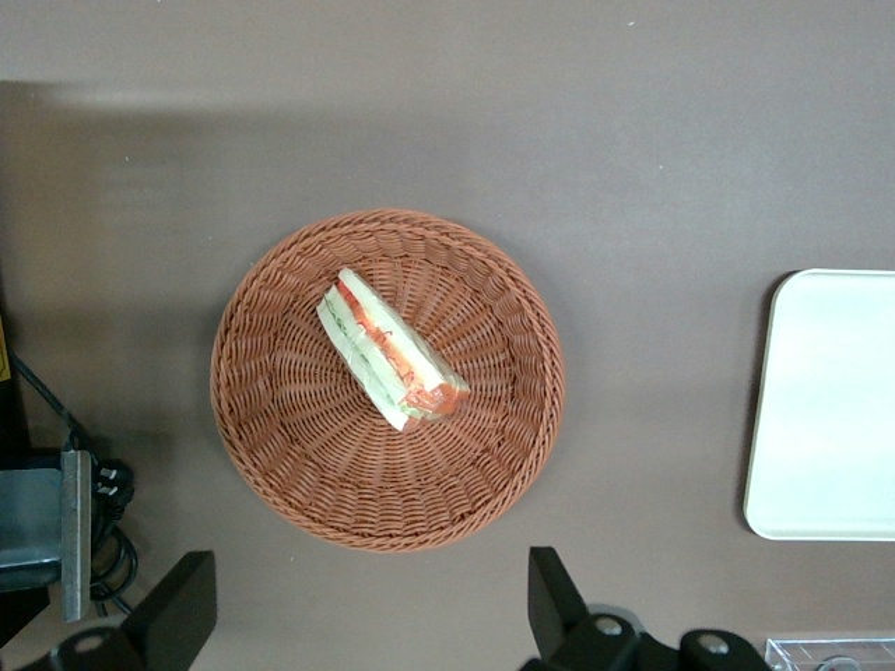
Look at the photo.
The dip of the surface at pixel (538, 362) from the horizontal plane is 63°.
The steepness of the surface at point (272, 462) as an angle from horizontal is 57°.
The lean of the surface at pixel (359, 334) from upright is 43°.
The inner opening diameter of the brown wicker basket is 11 inches.
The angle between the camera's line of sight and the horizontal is 80°.
